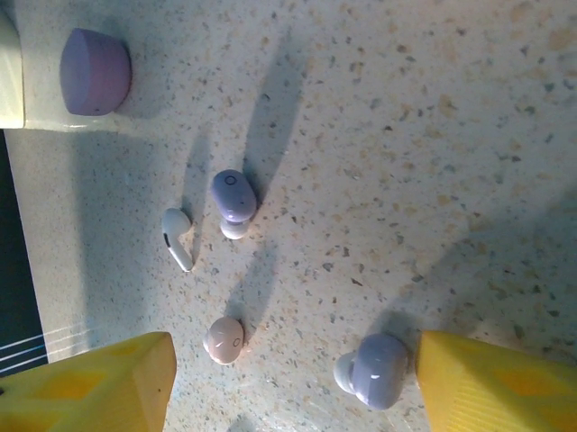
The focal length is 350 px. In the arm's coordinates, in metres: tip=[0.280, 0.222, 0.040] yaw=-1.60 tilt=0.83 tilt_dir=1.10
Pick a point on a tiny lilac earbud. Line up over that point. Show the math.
Tiny lilac earbud: pixel (380, 369)
Spot straight below the gripper: (359, 316)
Error right in the picture ≈ 0.015 m
Error up in the picture ≈ -0.008 m
Picture right, in the arm's axes = (cos(yaw), sin(yaw)) = (cos(-1.60), sin(-1.60)) = (-0.029, -1.000)
Picture up, in the arm's axes = (-sin(yaw), cos(yaw)) = (1.000, -0.029)
Move = error right × picture right + error up × picture up = 0.015 × (-0.029, -1.000) + (-0.008) × (1.000, -0.029) = (-0.008, -0.015) m
Target = tip + move = (0.280, 0.222) + (-0.008, -0.015) = (0.272, 0.207) m
Length of the move = √((-0.008)² + (-0.015)²) = 0.017 m
Lined up before the move (within 0.02 m)? 0.017 < 0.02, so yes
